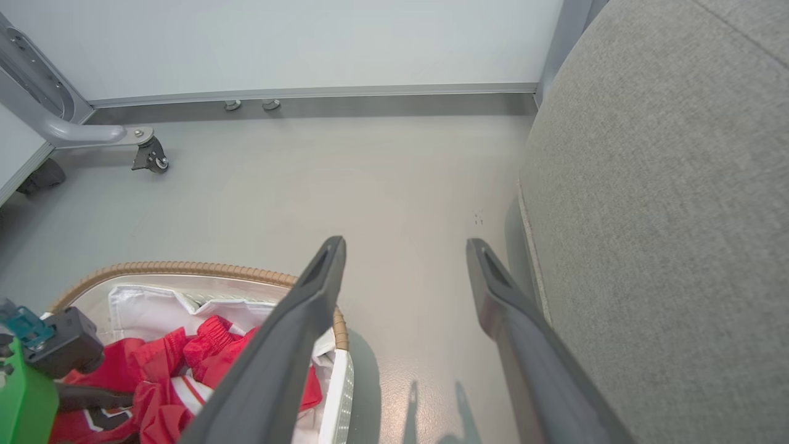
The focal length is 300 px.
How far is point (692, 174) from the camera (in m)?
0.139
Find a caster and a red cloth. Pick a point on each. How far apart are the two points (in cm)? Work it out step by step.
Caster: at (151, 161), depth ≈ 57.6 cm
Red cloth: at (182, 350), depth ≈ 29.4 cm
Offset across the image ≈ 37.6 cm
Depth offset = 57.6 - 29.4 = 28.2 cm
Straight-line distance = √(offset across the image² + depth offset²) = √(37.6² + 28.2²) = 47.0 cm
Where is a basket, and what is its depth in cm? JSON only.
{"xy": [204, 281], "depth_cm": 29.9}
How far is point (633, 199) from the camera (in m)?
0.168
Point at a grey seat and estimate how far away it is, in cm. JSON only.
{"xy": [656, 170], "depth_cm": 15.7}
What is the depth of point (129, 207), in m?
0.565
